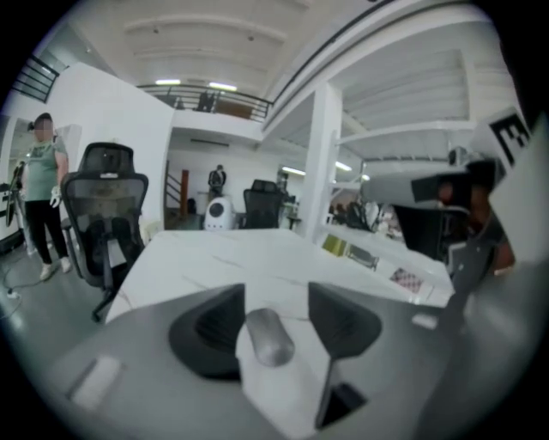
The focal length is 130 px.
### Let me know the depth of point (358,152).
1.14 m

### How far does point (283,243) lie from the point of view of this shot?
0.58 m

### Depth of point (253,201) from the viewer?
1.52 m

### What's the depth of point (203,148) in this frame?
3.37 m

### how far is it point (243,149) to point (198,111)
1.76 m

